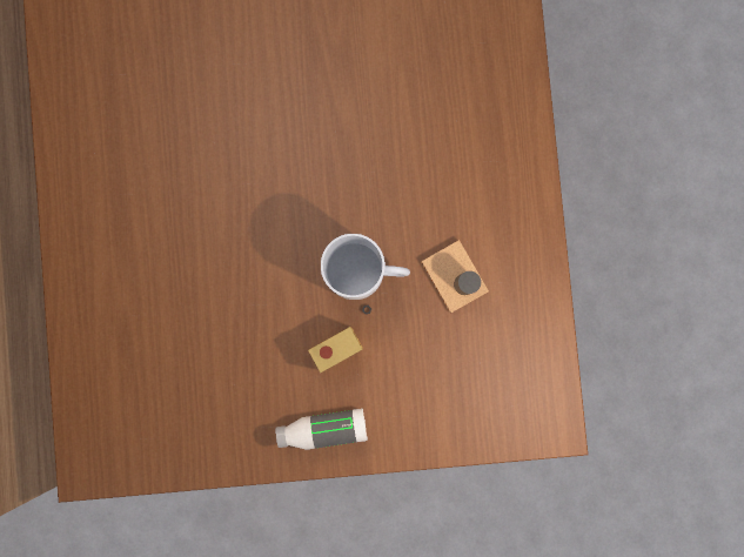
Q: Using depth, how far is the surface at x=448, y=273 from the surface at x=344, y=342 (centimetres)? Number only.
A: 18.6
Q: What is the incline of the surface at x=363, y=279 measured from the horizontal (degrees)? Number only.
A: 0
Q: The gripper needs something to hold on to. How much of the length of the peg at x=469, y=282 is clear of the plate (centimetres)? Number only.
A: 6.3
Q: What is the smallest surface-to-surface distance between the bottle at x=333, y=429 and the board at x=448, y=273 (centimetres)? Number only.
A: 18.9
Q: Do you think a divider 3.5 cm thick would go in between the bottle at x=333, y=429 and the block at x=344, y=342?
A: Yes.
